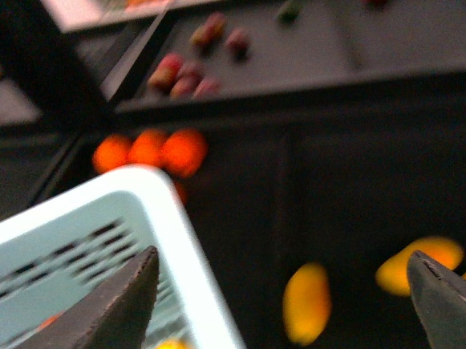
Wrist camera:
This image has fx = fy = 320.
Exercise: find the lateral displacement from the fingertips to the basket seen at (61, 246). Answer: Left 14.8 cm
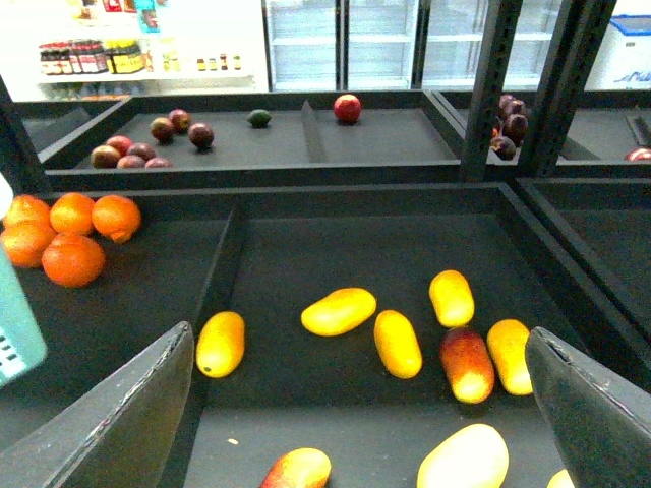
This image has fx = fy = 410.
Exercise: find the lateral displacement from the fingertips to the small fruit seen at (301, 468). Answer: Left 3.5 cm
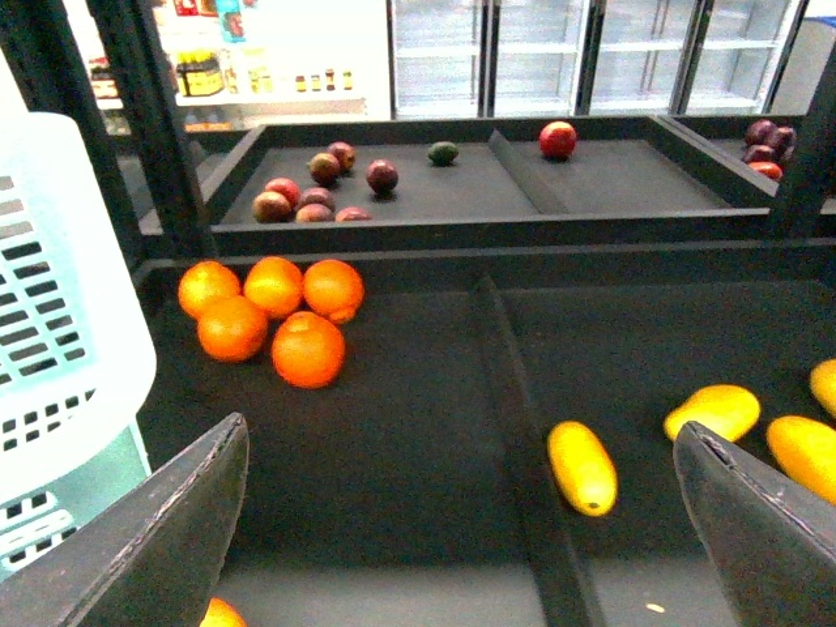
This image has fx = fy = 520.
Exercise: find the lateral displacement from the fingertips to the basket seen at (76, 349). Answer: Left 29.8 cm
